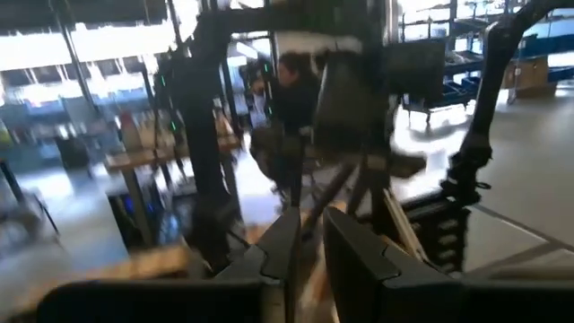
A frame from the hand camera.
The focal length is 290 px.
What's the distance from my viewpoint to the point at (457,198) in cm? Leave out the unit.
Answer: 70.1
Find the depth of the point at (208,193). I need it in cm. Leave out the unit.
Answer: 50.1
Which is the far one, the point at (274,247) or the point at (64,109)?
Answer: point at (64,109)
